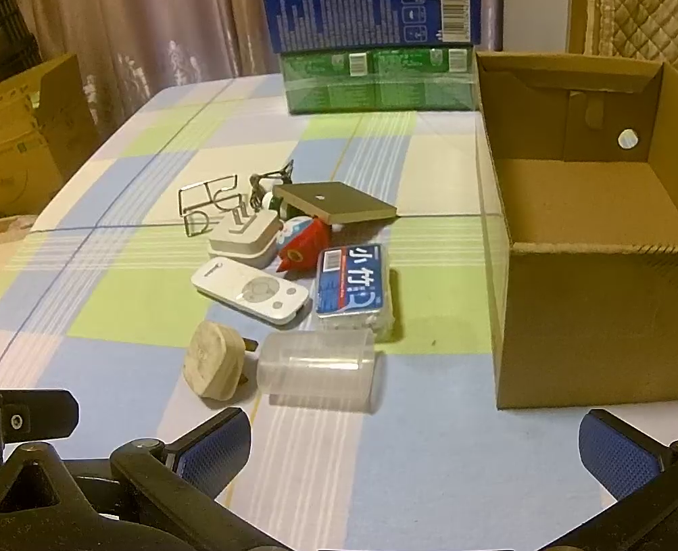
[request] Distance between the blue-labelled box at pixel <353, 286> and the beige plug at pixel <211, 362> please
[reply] 11.7 cm
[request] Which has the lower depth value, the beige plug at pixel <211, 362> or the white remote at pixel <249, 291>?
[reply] The beige plug
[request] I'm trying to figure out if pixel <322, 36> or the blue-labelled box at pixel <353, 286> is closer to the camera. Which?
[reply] The blue-labelled box at pixel <353, 286>
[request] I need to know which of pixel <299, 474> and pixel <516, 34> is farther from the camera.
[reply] Pixel <516, 34>
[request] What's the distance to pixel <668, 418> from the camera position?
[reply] 27.1 cm
